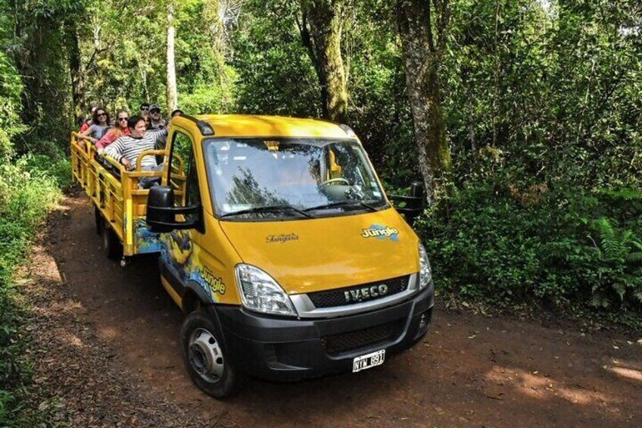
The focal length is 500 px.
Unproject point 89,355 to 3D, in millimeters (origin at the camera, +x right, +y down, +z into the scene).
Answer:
(-2235, 1368, 4816)

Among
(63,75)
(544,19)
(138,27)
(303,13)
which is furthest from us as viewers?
(138,27)

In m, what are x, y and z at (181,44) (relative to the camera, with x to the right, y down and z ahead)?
(-7.47, -9.07, 26.66)

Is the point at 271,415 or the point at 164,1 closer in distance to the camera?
the point at 271,415

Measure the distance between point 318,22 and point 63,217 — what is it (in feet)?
21.3

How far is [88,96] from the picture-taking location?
25.4m

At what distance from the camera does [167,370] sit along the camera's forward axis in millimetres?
4566

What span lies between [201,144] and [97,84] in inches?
975

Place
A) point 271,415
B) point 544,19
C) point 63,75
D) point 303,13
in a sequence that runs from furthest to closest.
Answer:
point 63,75
point 303,13
point 544,19
point 271,415

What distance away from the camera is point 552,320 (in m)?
5.82

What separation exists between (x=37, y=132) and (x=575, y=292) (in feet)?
52.1

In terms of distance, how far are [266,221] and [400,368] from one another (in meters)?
1.90

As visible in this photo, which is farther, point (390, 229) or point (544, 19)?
point (544, 19)

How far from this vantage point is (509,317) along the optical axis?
595cm

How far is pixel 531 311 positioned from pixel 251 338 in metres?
3.91

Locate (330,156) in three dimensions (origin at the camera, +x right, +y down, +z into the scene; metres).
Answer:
(0.09, -0.56, 4.86)

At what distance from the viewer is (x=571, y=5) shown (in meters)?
7.64

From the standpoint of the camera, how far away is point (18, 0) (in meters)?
14.2

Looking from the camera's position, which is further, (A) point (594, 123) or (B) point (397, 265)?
(A) point (594, 123)

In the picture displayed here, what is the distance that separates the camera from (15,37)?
45.9ft

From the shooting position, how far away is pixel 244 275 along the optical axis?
365 cm

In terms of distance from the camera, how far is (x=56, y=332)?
207 inches

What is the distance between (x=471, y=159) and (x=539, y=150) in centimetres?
105
